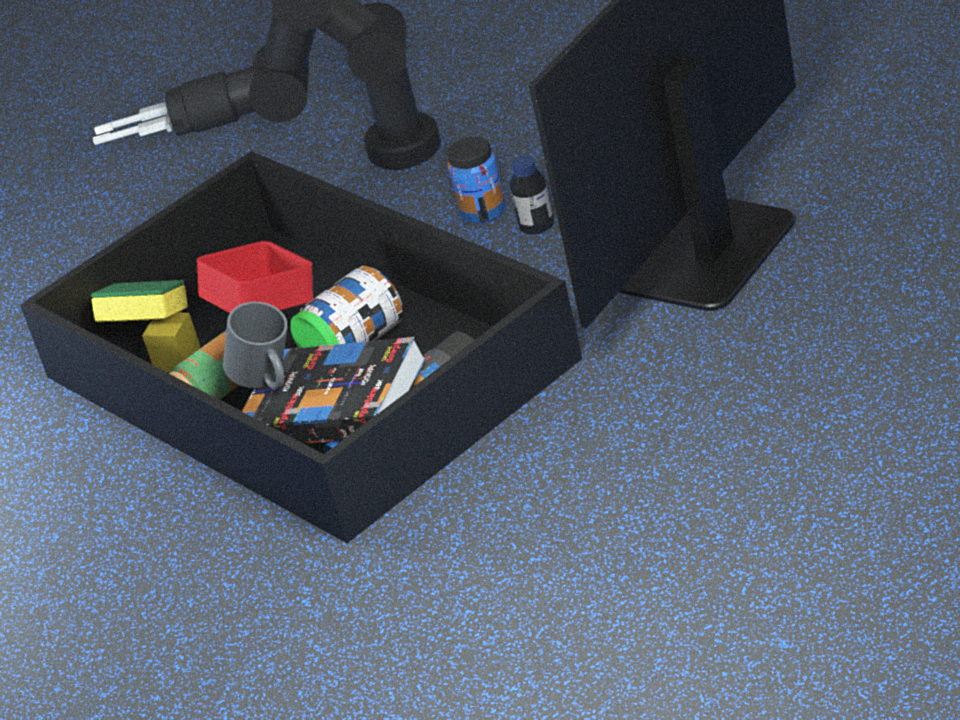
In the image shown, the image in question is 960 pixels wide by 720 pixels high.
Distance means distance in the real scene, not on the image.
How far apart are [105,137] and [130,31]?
1.818ft

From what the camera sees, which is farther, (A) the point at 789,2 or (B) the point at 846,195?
(A) the point at 789,2

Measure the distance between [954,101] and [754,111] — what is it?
0.32 meters

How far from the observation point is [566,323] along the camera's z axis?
3012 mm

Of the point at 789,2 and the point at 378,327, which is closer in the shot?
the point at 378,327

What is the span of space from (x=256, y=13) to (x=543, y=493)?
4.487 feet

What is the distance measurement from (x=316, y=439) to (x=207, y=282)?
29.2 cm

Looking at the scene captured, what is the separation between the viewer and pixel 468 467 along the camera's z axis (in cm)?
293.1

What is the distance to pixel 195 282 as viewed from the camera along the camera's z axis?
3.36 metres

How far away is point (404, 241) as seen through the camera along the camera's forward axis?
3.19 m

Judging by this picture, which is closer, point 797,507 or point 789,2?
point 797,507

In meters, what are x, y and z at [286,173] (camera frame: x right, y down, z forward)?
(-0.258, -0.249, 3.312)

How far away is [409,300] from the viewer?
322.5 centimetres

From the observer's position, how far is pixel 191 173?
359.9 centimetres

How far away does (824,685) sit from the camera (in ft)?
8.31

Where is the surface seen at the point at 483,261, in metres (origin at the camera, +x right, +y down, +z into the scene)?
(0.004, -0.122, 3.072)

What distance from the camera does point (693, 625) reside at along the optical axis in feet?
8.67
